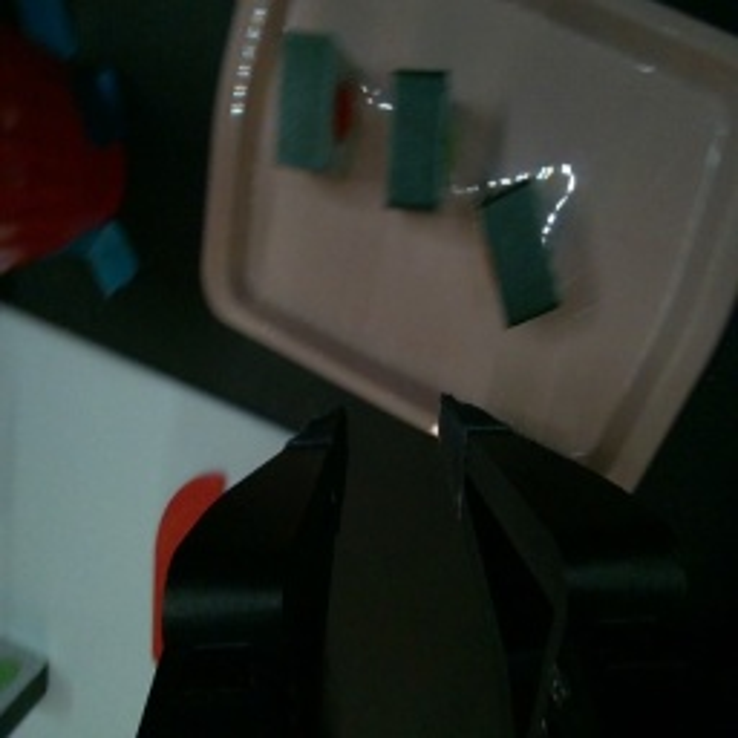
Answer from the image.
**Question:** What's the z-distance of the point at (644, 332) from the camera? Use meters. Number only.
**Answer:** 0.205

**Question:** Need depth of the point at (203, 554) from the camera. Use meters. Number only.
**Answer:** 0.073

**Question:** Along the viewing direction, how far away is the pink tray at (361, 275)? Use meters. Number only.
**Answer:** 0.231

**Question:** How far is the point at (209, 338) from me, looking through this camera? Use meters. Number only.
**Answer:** 0.256

